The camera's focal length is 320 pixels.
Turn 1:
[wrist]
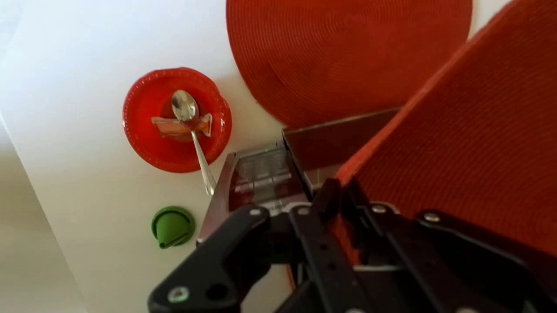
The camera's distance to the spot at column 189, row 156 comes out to 479 mm.
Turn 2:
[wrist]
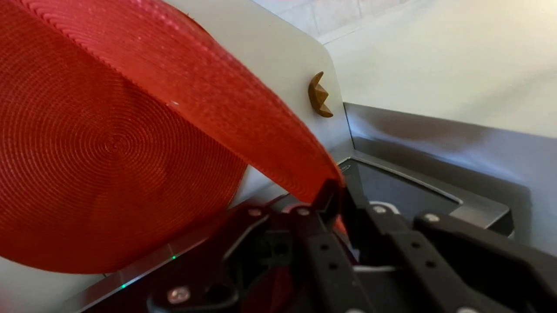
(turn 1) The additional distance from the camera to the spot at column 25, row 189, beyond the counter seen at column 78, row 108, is 74 mm.
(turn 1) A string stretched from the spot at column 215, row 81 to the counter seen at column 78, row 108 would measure 210 mm.
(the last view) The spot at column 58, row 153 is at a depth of 370 mm.
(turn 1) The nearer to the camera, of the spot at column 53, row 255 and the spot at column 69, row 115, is the spot at column 69, row 115.
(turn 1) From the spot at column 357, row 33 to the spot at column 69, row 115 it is 450 mm.
